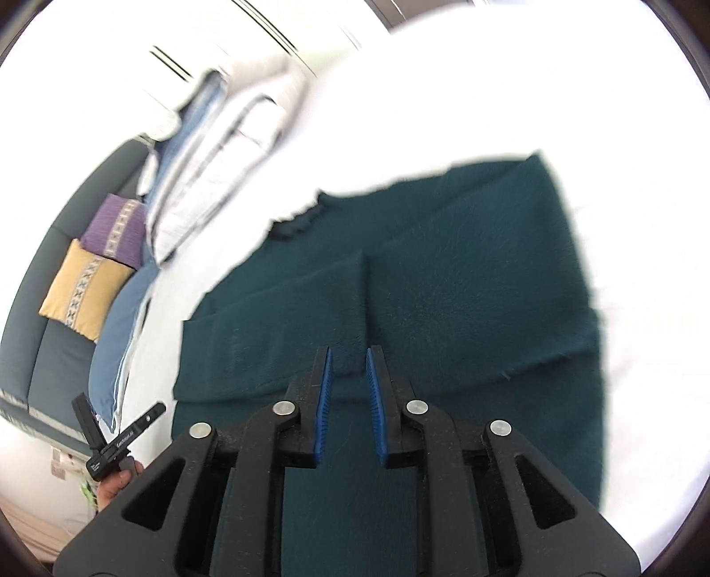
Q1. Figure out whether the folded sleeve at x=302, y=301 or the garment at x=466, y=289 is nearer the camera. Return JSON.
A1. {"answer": "garment"}

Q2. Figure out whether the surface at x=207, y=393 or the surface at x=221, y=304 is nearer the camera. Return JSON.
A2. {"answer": "surface at x=207, y=393"}

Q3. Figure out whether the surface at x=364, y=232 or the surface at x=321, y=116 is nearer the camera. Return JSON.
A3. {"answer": "surface at x=364, y=232"}

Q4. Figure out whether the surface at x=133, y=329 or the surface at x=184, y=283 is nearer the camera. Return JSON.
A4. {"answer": "surface at x=184, y=283"}

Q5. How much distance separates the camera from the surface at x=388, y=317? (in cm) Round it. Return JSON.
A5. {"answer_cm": 19}

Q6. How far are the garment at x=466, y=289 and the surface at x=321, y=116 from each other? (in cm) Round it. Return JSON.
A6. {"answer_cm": 61}

